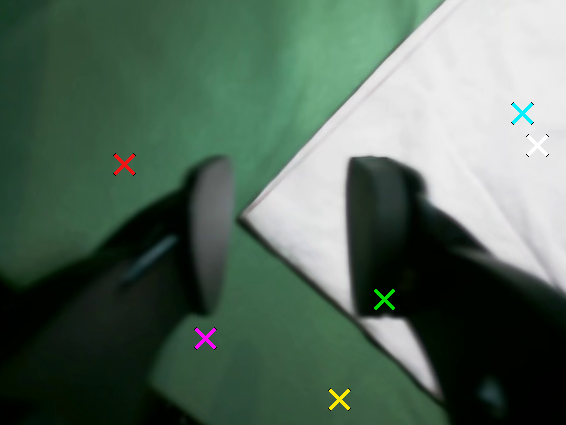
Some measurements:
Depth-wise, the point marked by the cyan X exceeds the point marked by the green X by 173 millimetres.
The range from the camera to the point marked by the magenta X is 181 millimetres.
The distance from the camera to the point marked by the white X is 272 millimetres.
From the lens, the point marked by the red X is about 170 millimetres away.
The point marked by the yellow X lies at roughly 206 millimetres from the camera.
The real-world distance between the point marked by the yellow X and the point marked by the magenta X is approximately 83 millimetres.
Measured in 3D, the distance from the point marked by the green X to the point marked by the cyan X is 246 millimetres.
